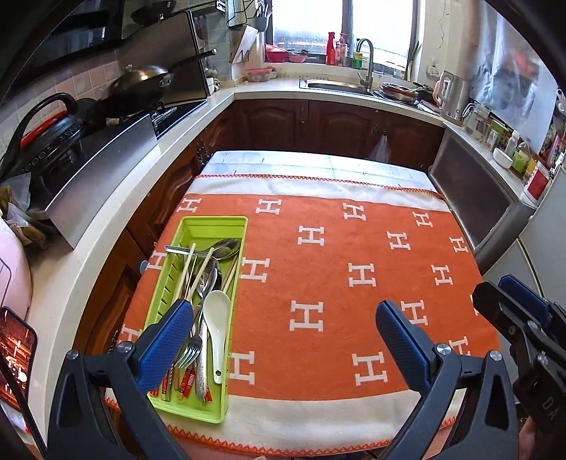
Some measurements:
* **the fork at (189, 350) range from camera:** 23.6 centimetres
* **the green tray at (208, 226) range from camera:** 36.0 centimetres
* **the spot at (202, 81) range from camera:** 70.0 centimetres
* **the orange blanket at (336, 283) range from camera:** 32.5 centimetres
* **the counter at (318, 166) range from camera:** 54.8 centimetres
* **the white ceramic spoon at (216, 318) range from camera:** 26.8 centimetres
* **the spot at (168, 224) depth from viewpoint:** 40.3 centimetres
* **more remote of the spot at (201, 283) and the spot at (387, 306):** The spot at (201, 283)
